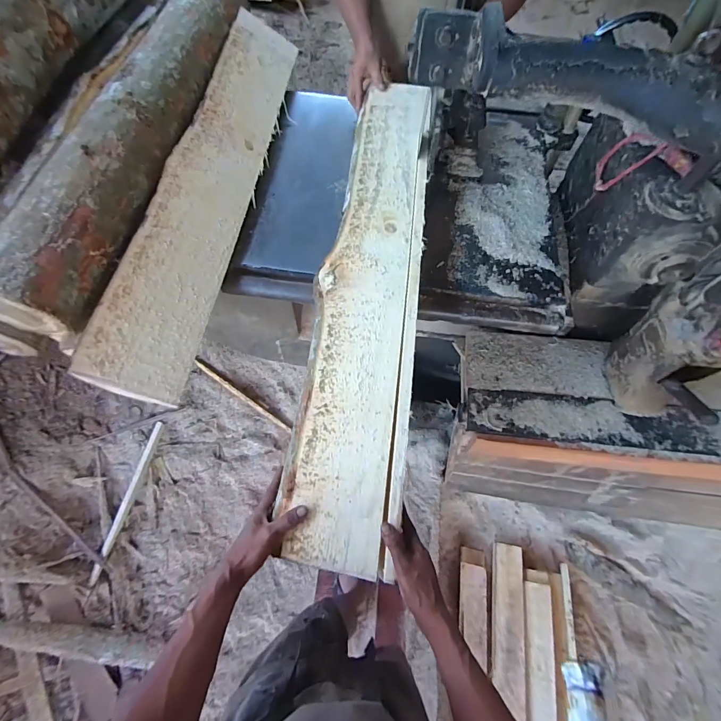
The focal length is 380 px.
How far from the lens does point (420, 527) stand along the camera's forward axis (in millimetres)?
1350

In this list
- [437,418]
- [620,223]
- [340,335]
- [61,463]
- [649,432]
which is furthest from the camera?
[437,418]

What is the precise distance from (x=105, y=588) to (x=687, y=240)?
1.687 metres

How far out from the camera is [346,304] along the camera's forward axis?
70.7 centimetres

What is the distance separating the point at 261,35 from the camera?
1079mm

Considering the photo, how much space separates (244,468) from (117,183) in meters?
0.926

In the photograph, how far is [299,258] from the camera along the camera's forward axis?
89.2cm

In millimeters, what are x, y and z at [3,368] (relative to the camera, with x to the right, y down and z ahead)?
(-1061, 23, 1127)

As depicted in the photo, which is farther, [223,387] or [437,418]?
[437,418]

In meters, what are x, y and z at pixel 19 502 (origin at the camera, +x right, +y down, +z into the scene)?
(-0.969, 0.404, 1.076)

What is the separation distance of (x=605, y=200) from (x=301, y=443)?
0.875 metres

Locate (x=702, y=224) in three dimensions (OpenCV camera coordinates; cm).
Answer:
(65.9, -26.3, 73.0)

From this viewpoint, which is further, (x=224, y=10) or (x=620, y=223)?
(x=224, y=10)

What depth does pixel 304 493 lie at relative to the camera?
56.9cm

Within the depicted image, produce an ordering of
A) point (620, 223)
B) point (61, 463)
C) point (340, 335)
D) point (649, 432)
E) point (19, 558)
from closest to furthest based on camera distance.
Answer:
1. point (340, 335)
2. point (620, 223)
3. point (649, 432)
4. point (19, 558)
5. point (61, 463)

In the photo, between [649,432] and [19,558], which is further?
[19,558]

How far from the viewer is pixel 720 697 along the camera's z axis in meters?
1.218

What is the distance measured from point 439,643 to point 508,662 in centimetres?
105.8

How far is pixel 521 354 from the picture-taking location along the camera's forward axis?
1.067m

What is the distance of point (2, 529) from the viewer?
3.397ft

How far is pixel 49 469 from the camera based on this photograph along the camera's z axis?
114.4 centimetres

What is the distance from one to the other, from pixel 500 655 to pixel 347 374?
3.957 feet

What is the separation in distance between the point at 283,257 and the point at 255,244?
69 millimetres
